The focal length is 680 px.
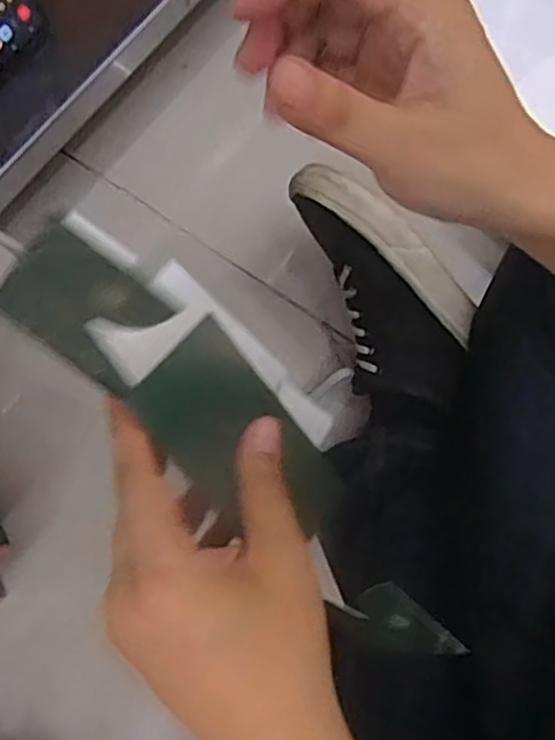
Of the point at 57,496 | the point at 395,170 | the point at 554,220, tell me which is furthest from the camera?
the point at 57,496

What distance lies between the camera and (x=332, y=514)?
461 millimetres

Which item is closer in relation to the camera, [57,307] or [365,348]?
[57,307]

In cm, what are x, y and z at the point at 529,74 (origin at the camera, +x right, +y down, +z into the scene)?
(25.8, -30.2, 71.4)

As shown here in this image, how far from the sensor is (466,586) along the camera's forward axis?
446 millimetres

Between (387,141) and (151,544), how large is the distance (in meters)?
0.174

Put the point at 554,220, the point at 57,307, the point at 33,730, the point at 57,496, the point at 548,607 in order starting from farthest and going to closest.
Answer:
the point at 57,496 → the point at 33,730 → the point at 548,607 → the point at 554,220 → the point at 57,307

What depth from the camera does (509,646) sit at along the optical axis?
43.1cm

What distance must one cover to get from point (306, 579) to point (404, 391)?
0.268 metres

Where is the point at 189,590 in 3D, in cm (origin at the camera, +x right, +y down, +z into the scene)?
(-3.1, 7.8, 23.3)

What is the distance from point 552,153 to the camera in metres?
0.299

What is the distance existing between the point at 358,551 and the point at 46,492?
0.276 metres

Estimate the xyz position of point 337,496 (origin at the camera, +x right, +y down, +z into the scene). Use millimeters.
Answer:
(41, 89, 467)

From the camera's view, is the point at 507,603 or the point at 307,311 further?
the point at 307,311

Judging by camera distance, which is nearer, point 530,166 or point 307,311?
point 530,166

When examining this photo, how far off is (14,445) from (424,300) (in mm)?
354

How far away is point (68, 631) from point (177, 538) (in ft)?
1.174

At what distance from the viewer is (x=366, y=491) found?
47.0 cm

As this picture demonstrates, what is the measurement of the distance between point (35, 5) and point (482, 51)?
388mm

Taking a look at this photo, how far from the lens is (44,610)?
1.758 ft

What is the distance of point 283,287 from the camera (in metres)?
0.619

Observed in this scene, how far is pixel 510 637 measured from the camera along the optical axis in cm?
43.3

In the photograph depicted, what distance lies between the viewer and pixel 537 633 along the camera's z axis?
0.432 m
